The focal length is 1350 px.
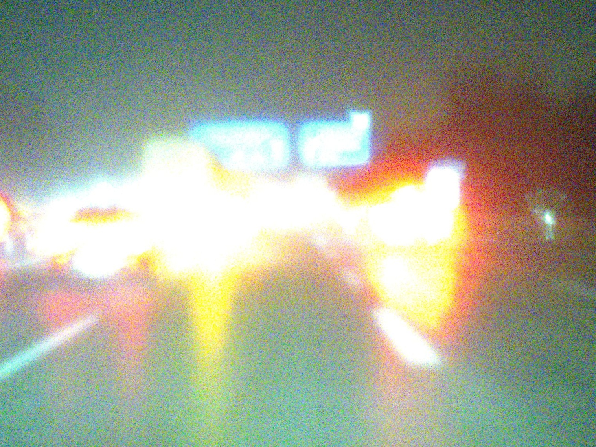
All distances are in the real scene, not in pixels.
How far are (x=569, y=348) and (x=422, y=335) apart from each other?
214 cm

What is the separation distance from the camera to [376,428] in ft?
29.5

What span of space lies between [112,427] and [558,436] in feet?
9.58

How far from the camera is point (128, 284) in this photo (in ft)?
70.5

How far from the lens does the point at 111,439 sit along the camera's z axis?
8.70 m

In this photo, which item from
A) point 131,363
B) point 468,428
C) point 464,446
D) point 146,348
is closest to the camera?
point 464,446

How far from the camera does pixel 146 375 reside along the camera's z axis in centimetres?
1156

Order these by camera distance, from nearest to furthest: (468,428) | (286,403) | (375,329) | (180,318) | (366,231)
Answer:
(468,428), (286,403), (375,329), (180,318), (366,231)

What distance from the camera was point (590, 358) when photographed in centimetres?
1294

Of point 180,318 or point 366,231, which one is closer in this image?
point 180,318

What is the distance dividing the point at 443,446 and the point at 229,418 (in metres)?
1.65

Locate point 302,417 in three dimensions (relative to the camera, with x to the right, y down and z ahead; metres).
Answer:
(0.03, 1.34, 9.35)

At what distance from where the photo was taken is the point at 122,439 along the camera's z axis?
859cm

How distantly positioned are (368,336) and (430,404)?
4.87 meters

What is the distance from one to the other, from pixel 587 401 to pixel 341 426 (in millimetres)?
2236

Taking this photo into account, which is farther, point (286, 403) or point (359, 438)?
point (286, 403)

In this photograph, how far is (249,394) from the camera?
34.0ft

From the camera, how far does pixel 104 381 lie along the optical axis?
1110cm

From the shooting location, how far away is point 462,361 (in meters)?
12.6

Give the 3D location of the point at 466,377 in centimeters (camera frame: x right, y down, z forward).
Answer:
(147, 134, 1175)

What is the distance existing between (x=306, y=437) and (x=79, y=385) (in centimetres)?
289

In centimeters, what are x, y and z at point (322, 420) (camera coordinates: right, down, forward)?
(17, 138, 950)

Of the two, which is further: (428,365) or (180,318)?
(180,318)
